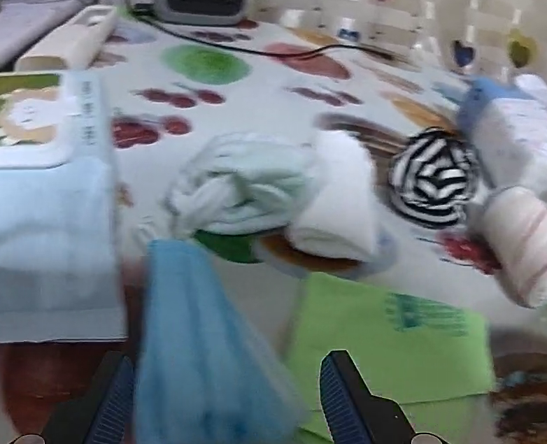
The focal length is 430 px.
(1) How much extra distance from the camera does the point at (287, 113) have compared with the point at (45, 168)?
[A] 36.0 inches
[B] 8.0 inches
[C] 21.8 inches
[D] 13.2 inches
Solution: [B]
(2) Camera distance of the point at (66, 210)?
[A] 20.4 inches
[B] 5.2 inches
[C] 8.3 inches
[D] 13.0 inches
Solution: [B]
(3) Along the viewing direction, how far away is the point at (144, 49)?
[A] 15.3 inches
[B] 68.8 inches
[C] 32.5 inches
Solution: [A]
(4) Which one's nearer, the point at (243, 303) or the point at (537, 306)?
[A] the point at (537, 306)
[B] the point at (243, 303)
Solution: [B]
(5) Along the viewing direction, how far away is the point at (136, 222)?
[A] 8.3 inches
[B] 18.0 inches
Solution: [A]
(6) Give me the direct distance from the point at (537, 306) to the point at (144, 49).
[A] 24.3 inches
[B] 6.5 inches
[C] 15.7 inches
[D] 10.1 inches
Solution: [C]
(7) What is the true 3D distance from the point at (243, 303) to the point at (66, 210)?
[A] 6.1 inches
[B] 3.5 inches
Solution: [B]
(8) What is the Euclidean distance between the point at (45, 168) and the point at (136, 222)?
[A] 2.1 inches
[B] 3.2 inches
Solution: [B]
